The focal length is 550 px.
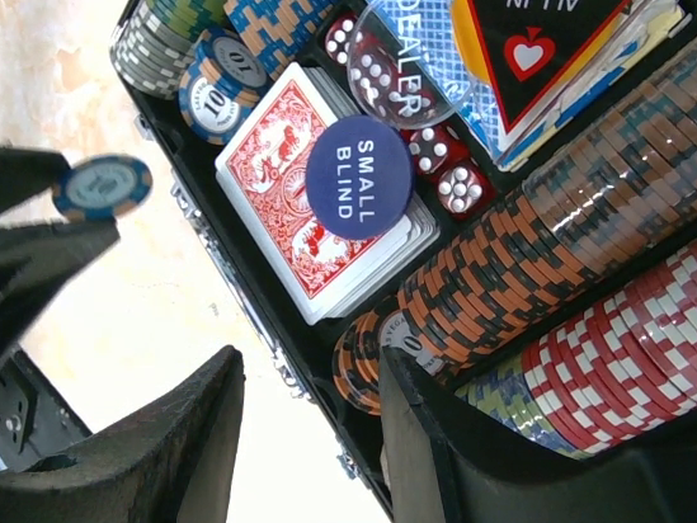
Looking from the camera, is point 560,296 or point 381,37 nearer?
point 560,296

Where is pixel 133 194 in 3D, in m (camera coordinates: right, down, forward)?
(-0.085, -0.026, 0.214)

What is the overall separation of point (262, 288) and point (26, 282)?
0.297 feet

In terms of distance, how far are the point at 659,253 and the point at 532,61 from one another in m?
0.07

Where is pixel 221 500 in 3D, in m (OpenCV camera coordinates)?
(-0.027, 0.051, 0.113)

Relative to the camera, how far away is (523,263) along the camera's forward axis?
0.551 feet

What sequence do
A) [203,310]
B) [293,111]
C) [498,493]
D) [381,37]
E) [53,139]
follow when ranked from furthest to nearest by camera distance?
[53,139]
[203,310]
[293,111]
[381,37]
[498,493]

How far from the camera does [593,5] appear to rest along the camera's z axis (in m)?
0.16

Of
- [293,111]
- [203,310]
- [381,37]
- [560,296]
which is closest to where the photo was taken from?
[560,296]

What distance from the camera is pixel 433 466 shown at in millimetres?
78

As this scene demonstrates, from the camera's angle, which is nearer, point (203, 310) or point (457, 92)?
point (457, 92)

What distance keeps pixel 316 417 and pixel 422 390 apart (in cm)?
18.5

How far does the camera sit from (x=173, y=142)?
269mm

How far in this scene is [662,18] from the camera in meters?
0.16

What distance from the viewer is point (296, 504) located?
297 millimetres

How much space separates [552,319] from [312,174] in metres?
0.11

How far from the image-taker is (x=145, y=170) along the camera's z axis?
224 millimetres

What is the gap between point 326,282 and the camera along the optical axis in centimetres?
23.0

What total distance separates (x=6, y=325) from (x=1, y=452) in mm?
391

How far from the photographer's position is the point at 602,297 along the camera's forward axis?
17.8 cm

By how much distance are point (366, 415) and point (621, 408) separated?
98 mm

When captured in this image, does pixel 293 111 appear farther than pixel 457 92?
Yes

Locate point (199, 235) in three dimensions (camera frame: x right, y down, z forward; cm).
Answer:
(-7.4, -1.3, 27.0)
